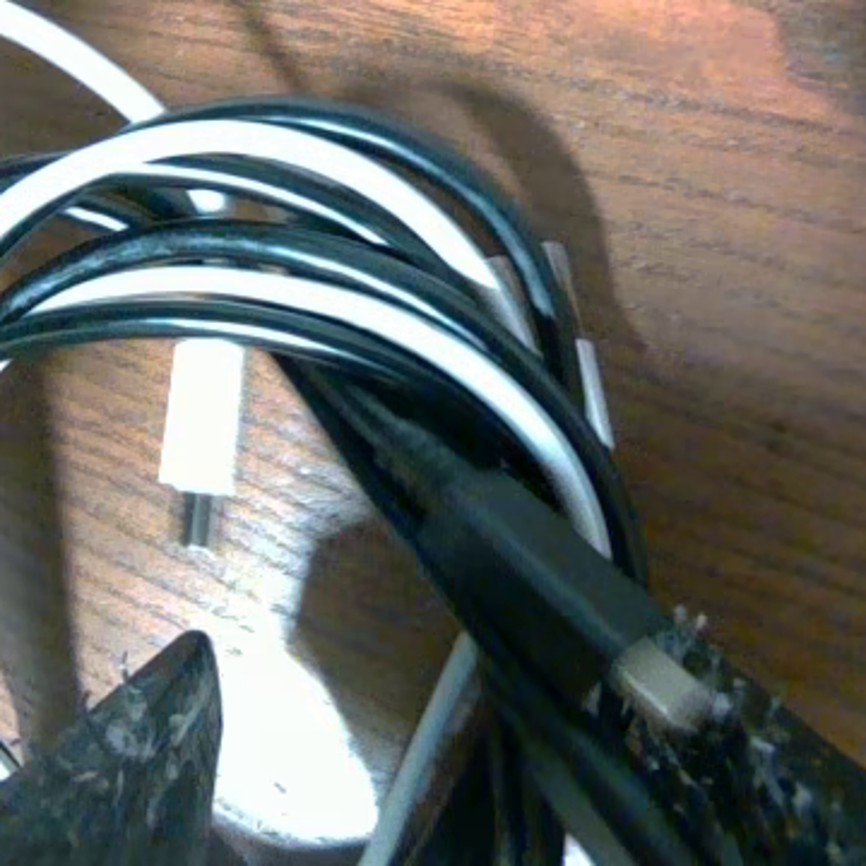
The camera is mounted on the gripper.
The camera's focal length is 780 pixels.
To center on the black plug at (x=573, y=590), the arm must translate right.
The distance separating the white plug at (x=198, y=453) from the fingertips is 0.046 meters.
